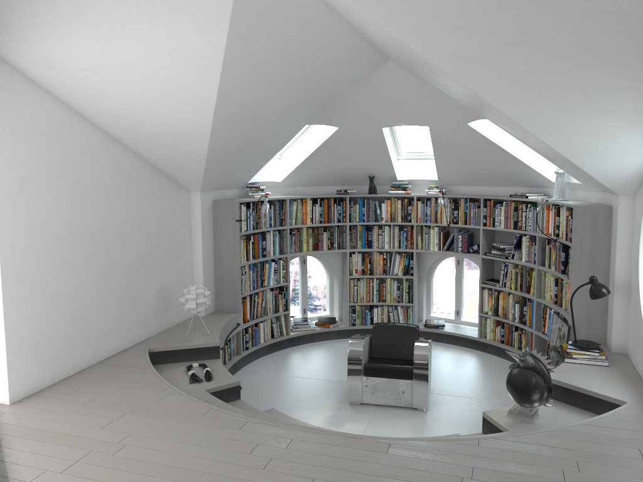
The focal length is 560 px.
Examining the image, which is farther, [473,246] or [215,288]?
[473,246]

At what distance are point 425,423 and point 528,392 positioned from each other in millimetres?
1491

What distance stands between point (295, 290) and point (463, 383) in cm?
2041

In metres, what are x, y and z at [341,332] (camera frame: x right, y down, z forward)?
(0.29, 1.55, 7.92)

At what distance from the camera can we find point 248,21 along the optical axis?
3410 millimetres

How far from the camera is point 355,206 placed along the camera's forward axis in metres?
7.83

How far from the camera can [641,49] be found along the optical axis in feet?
10.1

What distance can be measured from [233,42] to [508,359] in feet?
17.5

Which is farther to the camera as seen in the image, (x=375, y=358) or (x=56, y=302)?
(x=375, y=358)

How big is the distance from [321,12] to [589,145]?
225 centimetres

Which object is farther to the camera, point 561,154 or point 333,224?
point 333,224

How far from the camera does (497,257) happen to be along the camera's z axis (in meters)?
7.07

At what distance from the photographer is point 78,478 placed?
317 centimetres

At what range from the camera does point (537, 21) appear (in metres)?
2.96

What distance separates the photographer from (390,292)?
8.21 metres

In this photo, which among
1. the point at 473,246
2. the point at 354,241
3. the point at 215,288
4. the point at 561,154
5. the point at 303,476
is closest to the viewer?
the point at 303,476

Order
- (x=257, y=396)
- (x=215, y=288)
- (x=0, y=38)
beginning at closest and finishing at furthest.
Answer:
1. (x=0, y=38)
2. (x=257, y=396)
3. (x=215, y=288)

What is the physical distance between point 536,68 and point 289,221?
14.7 feet

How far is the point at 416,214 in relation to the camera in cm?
770

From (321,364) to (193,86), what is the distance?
4.06 m

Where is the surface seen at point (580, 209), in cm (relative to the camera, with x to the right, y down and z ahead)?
(253, -14, 543)

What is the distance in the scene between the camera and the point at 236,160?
6.07 m

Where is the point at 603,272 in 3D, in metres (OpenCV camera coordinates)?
(2.75, 0.47, 5.43)
